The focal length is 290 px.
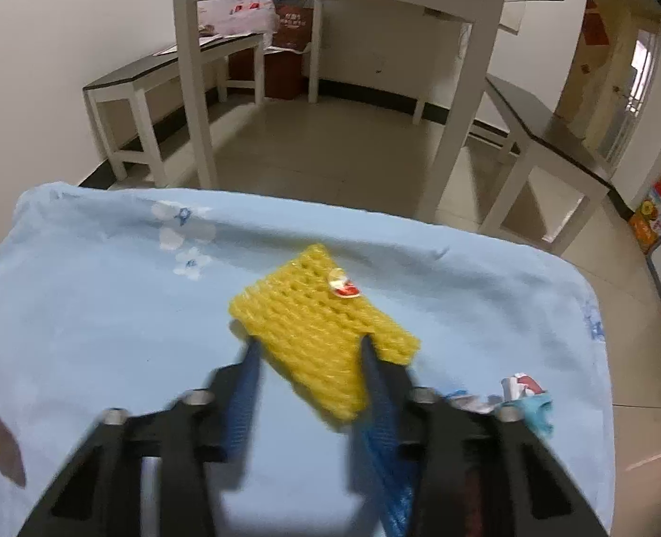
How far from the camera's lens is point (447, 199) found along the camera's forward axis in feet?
3.432

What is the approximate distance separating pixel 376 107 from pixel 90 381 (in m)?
1.782

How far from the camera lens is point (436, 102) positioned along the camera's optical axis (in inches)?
55.02

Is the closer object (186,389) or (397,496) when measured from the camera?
(397,496)

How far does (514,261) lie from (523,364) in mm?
65

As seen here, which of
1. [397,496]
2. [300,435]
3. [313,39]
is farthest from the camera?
[313,39]

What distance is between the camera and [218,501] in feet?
0.280

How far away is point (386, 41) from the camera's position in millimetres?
1199

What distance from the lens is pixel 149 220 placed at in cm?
15.4

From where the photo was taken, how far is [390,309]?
14.6cm

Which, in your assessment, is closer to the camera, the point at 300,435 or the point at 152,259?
the point at 300,435

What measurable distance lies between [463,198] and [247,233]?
43.81 inches

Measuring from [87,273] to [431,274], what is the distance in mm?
210

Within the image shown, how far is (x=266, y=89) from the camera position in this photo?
55.05 inches

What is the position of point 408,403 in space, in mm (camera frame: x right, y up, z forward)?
(24, -41, 80)

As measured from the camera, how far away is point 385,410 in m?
0.081

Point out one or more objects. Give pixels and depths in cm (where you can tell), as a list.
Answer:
- crumpled wrapper [522, 393]: 11.0 cm
- yellow foam net sleeve [318, 327]

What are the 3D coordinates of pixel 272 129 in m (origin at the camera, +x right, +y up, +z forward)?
(-0.264, 0.655, 1.234)
